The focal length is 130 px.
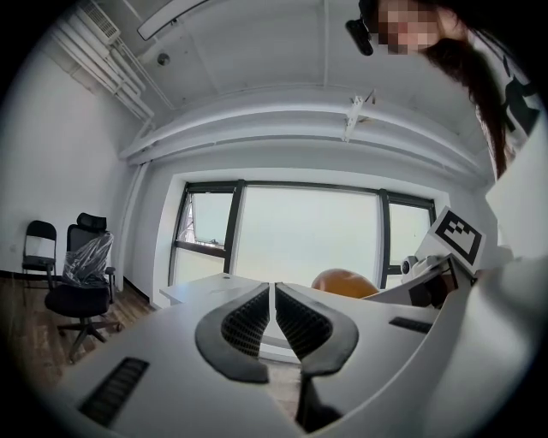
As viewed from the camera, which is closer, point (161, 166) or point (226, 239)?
point (226, 239)

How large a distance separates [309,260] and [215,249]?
1.055 metres

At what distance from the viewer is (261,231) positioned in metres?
1.428

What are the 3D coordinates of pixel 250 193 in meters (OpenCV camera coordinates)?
(-0.292, -0.318, 1.541)

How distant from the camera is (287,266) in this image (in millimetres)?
1310

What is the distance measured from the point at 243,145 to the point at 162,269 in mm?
1834

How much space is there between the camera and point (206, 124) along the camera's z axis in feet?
3.263

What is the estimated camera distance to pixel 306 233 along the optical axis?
1.344m

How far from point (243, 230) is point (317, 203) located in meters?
0.891

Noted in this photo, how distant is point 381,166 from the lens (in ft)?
3.272

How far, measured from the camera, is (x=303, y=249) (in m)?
1.316

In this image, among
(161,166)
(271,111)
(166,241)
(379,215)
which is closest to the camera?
(271,111)

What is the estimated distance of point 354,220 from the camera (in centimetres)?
128.0

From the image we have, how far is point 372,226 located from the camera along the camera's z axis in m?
1.231

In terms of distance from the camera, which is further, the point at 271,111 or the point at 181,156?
the point at 181,156

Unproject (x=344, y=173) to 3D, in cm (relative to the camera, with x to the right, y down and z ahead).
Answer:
(65.3, -43.4, 107.7)

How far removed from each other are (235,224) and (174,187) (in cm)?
105.3

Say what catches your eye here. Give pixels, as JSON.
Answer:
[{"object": "potato", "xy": [345, 282]}]
